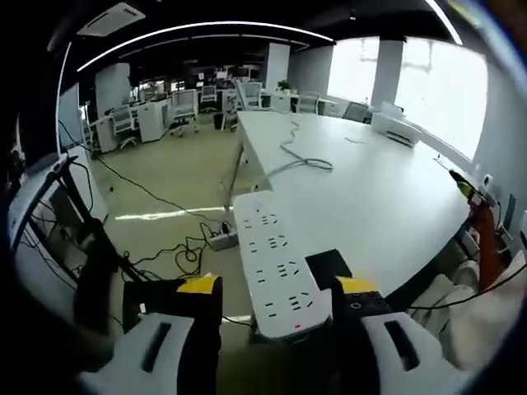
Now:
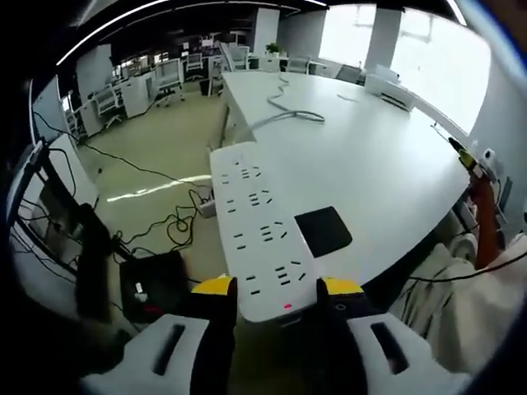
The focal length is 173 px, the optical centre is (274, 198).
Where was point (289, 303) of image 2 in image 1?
[299, 324]
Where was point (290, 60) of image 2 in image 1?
[300, 98]
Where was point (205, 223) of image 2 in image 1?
[214, 256]
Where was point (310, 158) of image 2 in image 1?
[319, 206]
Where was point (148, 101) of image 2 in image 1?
[163, 128]
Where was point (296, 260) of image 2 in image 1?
[305, 291]
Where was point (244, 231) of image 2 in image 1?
[263, 268]
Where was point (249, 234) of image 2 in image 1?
[268, 271]
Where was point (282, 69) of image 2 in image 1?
[293, 107]
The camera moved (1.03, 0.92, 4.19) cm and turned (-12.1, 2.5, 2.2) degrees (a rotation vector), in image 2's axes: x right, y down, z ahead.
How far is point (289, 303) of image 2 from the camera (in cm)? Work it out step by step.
Match in image 1: (299, 324)
Lens distortion: too large to triangulate
Depth ≈ 11.7 cm
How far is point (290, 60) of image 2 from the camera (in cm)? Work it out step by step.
Match in image 1: (300, 98)
Lens distortion: too large to triangulate
Depth ≈ 244.4 cm
